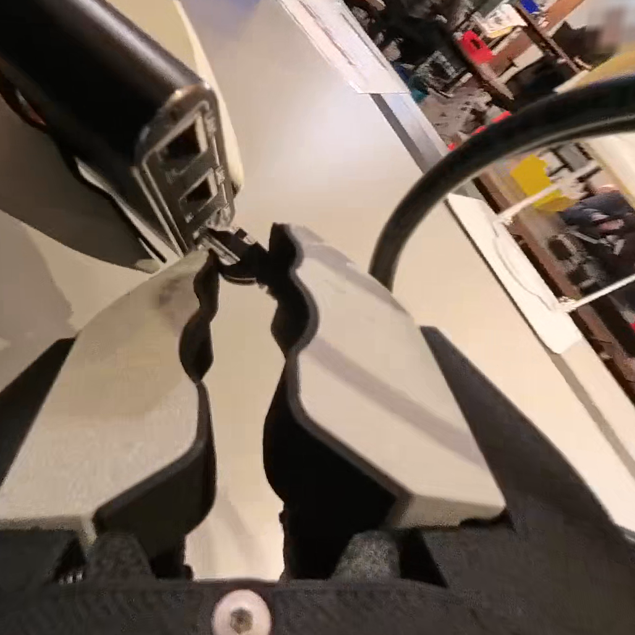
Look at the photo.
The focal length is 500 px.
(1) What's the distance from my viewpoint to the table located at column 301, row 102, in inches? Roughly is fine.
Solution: 19 in
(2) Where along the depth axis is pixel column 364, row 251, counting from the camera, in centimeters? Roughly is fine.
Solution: 40 cm
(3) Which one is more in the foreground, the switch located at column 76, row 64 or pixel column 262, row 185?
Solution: the switch located at column 76, row 64
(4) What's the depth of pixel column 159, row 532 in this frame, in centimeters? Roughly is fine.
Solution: 7 cm
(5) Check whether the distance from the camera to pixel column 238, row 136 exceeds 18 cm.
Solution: yep
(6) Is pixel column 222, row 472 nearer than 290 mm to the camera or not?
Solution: yep
